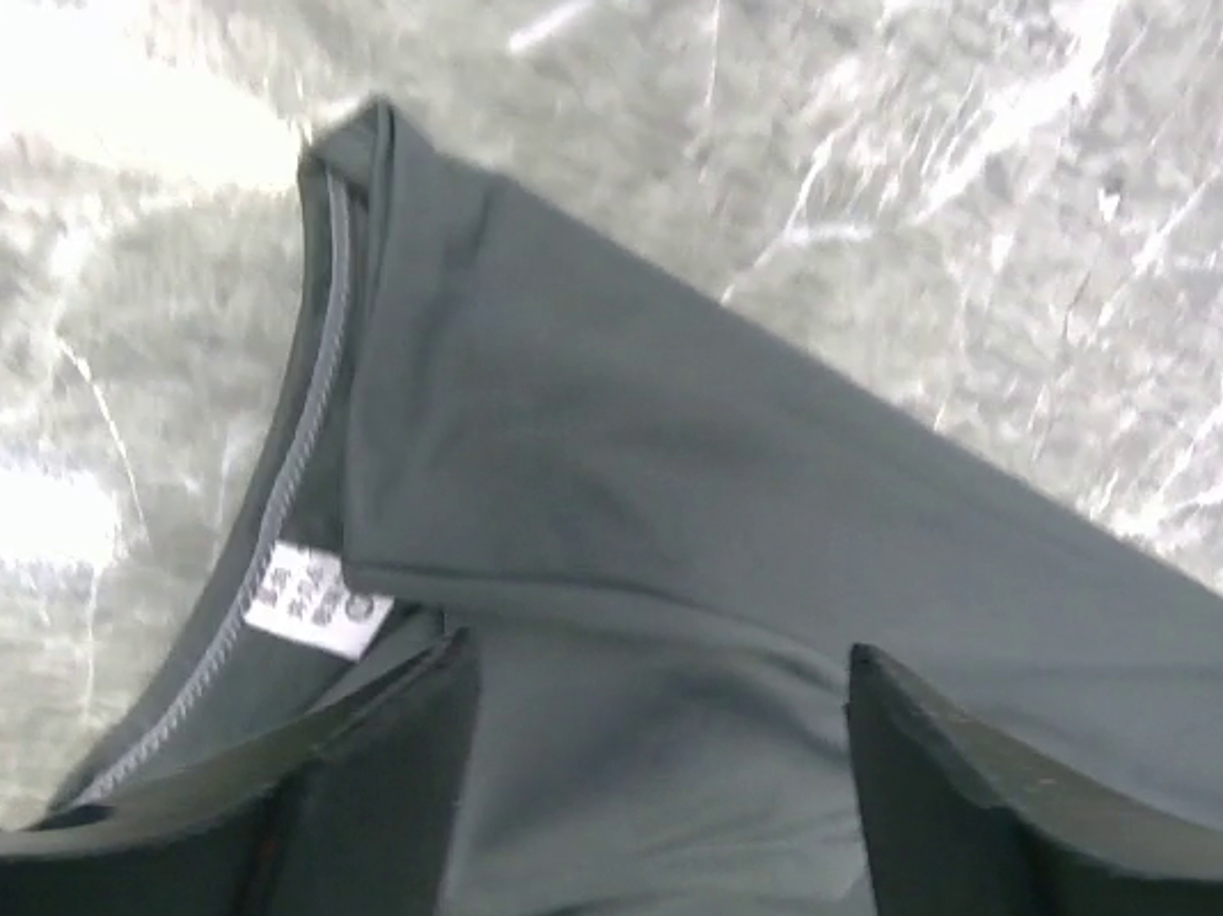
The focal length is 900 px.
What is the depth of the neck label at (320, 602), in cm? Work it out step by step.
Actual span ≈ 2.9 cm
Opposite edges: (264, 578), (380, 628)
Apparent span = √((380 − 264)² + (628 − 578)²) = 126 px
Depth = focal length × actual span ÷ apparent span = 900 × 2.9 ÷ 126 = 20.7 cm
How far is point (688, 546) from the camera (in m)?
0.258
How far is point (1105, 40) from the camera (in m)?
0.270
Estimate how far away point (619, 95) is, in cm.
21.4
